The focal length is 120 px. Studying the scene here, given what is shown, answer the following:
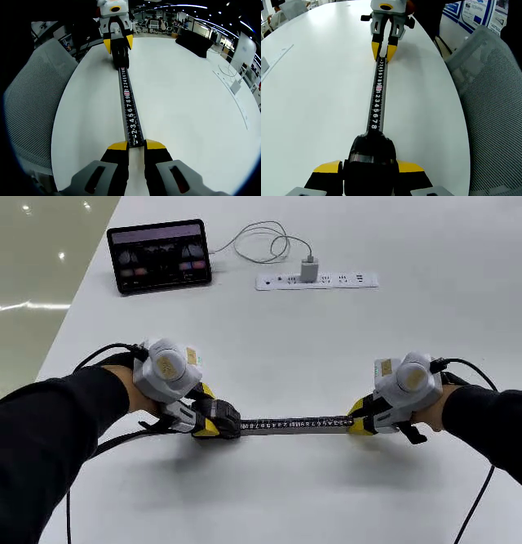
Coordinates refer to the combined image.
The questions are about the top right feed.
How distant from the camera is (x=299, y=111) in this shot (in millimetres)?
177

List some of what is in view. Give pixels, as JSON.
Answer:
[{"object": "grey mesh chair", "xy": [502, 108]}]

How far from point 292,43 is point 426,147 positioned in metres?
0.613

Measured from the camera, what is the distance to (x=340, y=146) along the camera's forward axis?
0.524ft

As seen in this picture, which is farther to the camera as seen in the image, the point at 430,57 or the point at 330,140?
the point at 430,57

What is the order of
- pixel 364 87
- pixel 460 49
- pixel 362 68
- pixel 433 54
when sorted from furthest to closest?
pixel 433 54
pixel 460 49
pixel 362 68
pixel 364 87

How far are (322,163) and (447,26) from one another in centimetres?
237.4

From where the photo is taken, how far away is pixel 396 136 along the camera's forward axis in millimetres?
186

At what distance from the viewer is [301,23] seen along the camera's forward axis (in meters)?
0.536

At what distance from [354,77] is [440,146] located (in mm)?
226

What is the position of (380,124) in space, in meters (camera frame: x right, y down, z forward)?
(-0.018, 0.043, 0.192)

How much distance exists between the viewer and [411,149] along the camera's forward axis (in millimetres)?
177

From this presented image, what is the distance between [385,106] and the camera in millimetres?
217

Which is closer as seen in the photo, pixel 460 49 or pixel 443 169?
pixel 443 169

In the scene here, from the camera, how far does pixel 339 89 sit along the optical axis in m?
0.224

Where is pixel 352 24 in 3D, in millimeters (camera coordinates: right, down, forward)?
(-170, -361, 466)

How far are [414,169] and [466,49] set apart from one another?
0.365m

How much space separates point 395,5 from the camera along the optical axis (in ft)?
0.608
